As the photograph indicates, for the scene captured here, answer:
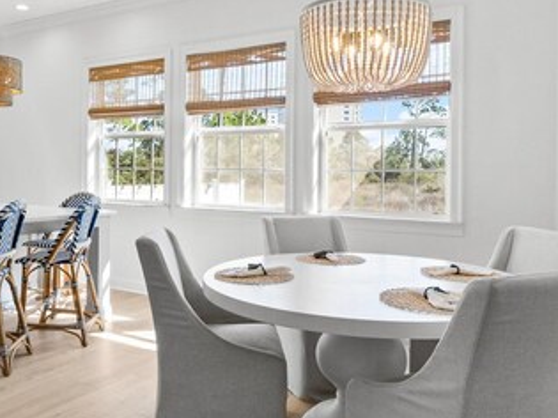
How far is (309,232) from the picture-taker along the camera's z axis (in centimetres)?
343

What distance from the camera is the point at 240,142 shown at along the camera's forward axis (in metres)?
4.77

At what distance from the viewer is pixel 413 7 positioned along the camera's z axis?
2.35 metres

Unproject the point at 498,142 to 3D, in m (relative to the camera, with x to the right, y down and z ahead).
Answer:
(1.37, -0.43, 3.75)

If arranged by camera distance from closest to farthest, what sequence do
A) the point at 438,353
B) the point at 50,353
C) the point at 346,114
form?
the point at 438,353 < the point at 50,353 < the point at 346,114

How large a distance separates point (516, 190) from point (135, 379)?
258 centimetres

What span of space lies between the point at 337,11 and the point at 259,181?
2.48 meters

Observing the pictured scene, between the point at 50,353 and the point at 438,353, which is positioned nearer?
the point at 438,353

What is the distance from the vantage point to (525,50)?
3.64m

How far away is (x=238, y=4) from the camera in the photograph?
4607 millimetres

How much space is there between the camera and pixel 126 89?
17.1ft

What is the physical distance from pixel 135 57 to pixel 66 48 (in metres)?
0.97

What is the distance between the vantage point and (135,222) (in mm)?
5203

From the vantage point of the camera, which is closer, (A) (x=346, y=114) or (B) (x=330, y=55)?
(B) (x=330, y=55)

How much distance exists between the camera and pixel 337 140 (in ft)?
14.3

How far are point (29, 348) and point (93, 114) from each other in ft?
8.93

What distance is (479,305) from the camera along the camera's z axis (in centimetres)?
145

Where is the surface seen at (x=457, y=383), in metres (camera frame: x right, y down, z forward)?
(0.45, 0.45, 1.56)

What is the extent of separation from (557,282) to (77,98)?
16.4 feet

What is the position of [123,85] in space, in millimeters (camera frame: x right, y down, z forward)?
(-1515, -1193, 5229)

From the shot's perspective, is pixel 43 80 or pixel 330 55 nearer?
pixel 330 55

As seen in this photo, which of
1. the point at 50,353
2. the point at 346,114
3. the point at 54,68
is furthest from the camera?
the point at 54,68

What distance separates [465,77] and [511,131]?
460 mm
